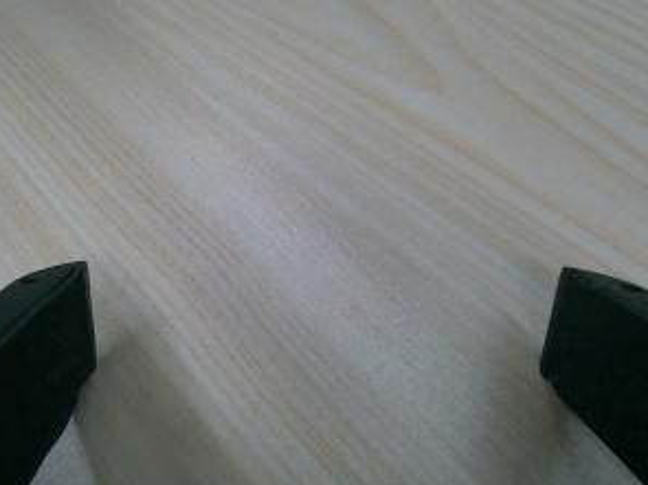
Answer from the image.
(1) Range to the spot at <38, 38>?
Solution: approximately 13.3 centimetres
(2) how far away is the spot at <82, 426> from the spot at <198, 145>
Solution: approximately 7.0 centimetres
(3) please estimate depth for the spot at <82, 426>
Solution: approximately 8.6 centimetres
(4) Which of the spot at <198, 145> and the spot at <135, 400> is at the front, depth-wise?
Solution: the spot at <135, 400>
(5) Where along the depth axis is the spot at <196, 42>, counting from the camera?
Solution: approximately 13.7 centimetres
